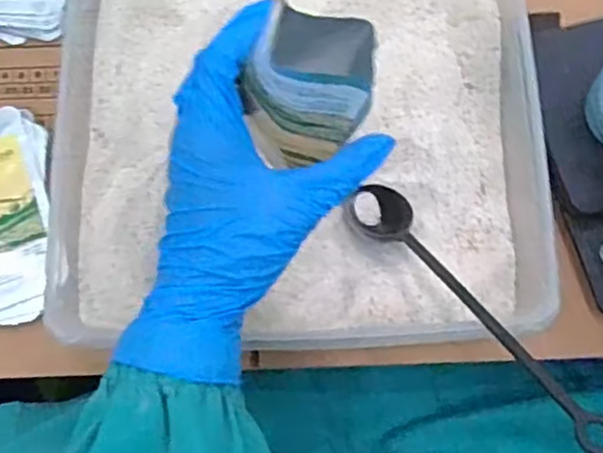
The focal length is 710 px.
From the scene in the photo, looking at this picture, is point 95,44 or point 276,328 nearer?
point 276,328

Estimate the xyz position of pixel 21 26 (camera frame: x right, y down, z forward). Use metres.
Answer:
(-0.203, -0.145, 0.503)

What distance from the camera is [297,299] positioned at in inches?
17.11

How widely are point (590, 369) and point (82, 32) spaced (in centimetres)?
41.8

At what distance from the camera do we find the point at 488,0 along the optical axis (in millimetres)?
459

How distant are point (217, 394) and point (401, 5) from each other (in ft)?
0.998

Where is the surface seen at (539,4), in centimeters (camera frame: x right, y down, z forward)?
(17.6, -16.4, 50.6)

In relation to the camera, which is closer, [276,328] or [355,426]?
[276,328]

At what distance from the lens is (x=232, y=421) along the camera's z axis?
32.5 cm

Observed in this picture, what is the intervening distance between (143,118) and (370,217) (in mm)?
161

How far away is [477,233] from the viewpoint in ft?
1.490

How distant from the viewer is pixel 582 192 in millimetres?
452

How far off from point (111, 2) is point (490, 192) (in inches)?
11.28

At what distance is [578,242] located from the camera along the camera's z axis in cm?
45.5

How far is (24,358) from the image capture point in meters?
0.488

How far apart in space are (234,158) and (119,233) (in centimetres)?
12.4

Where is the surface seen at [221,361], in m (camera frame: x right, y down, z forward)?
(-0.035, 0.058, 0.326)

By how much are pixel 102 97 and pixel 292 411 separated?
238 mm

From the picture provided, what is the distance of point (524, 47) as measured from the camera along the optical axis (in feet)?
1.398

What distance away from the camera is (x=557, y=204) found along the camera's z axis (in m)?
0.459

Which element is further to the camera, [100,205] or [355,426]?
[355,426]
